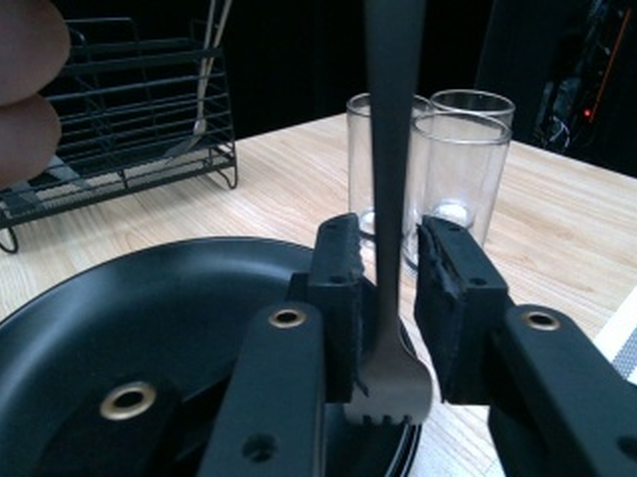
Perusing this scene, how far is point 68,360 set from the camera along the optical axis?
0.232 meters

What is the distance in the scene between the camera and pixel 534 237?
1.162ft

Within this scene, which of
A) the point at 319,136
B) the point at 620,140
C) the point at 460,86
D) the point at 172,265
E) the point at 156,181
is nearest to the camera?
the point at 172,265

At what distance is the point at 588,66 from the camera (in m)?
1.665

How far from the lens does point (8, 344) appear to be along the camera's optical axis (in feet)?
0.738

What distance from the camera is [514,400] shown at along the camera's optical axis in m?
0.066

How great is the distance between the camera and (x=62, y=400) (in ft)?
0.698

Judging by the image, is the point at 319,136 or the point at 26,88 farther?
the point at 319,136

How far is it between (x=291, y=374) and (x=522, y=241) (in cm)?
34.1

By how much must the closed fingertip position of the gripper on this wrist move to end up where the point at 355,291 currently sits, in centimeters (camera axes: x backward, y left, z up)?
(3.3, 1.1, -0.3)

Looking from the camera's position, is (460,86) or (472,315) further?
(460,86)

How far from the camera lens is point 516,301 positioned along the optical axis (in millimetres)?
288

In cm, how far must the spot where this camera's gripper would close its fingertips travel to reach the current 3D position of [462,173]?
16.5

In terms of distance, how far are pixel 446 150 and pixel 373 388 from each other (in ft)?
0.574

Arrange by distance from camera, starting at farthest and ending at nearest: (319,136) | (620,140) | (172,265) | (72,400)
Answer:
(620,140) > (319,136) > (172,265) > (72,400)

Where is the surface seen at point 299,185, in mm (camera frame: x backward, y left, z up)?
(-446, 18, 54)

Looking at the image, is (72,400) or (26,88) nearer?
(26,88)

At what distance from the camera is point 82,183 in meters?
0.406

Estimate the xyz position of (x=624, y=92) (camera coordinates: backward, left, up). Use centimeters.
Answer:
(-162.8, -122.6, 58.8)

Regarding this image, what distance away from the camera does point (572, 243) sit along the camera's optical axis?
0.345 m

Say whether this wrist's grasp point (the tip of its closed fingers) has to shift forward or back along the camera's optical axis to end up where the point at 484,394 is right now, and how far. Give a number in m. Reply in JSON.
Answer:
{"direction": "back", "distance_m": 0.033}

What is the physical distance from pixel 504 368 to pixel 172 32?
1.243 meters

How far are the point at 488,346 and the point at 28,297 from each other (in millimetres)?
326

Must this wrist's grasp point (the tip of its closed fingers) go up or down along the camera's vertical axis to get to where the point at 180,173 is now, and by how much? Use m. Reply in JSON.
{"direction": "up", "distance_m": 0.065}

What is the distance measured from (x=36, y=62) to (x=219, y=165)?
319 millimetres

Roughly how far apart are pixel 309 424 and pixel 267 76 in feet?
4.522

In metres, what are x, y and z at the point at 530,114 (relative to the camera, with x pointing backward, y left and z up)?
(-1.413, -0.723, 0.424)
